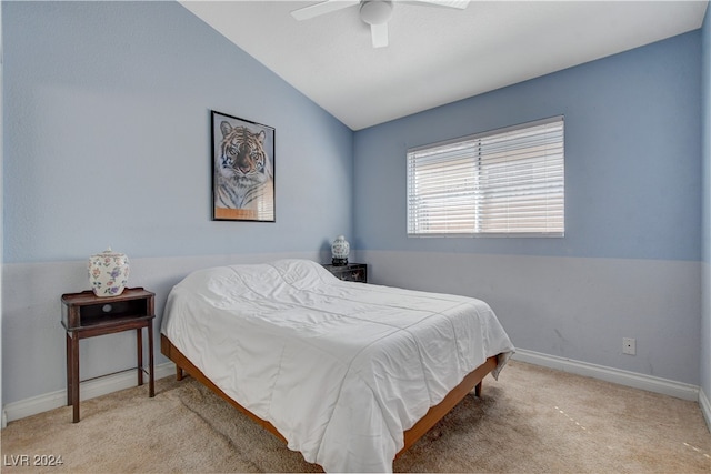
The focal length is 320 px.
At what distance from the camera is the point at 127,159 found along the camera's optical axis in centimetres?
238

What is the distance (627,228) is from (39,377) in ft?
13.5

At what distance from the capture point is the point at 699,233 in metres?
2.15

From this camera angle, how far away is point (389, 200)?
3879 mm

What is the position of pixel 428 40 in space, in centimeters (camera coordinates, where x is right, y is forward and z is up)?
(58, 258, 156)

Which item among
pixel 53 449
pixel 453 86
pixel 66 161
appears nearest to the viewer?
pixel 53 449

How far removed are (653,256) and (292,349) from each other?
256 cm

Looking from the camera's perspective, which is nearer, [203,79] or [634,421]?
[634,421]

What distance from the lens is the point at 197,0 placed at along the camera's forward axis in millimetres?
2584

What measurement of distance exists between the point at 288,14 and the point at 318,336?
247cm

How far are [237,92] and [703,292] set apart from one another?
152 inches

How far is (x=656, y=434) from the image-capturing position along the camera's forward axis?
5.86ft

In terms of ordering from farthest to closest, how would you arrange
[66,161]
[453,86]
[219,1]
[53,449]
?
[453,86] → [219,1] → [66,161] → [53,449]

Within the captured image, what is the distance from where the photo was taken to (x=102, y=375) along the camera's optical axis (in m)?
2.28

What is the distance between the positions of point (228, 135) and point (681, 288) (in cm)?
367

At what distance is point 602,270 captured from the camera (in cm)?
250

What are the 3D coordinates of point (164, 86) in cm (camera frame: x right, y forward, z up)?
(-151, 256, 119)

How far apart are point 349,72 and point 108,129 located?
205 cm

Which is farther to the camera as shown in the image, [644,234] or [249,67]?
[249,67]

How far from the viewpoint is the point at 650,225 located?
2.30m

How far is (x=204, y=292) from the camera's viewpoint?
2268mm

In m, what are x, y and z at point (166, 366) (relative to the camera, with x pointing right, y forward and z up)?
(-1.51, 2.59, -1.04)
